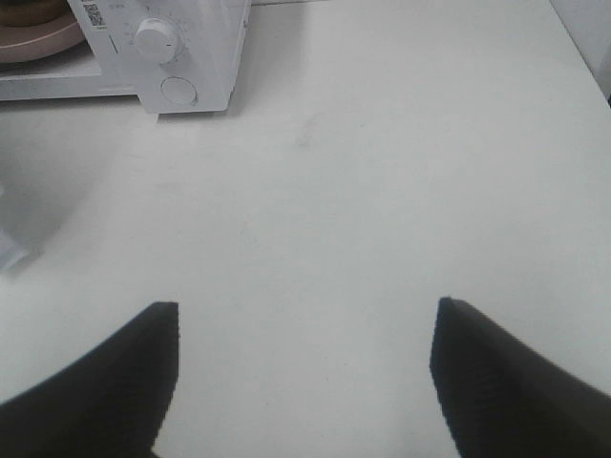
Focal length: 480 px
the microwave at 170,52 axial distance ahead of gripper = 35.8 centimeters
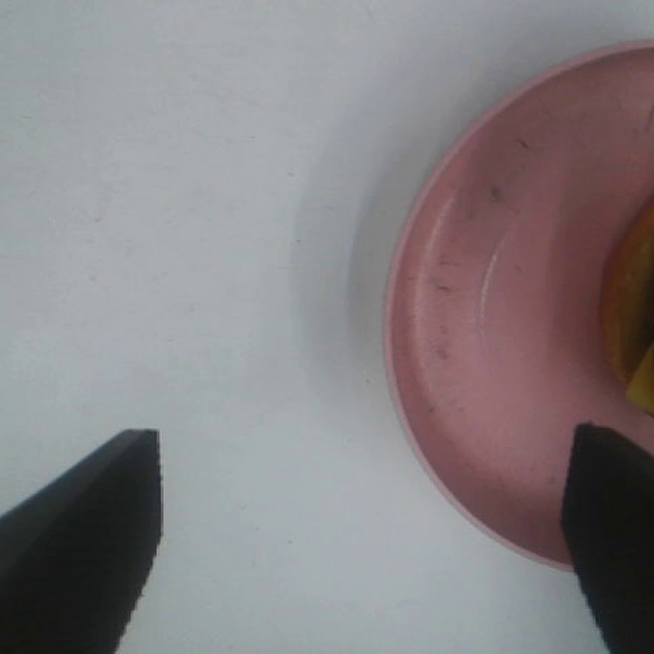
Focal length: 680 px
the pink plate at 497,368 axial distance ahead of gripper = 13.9 centimeters
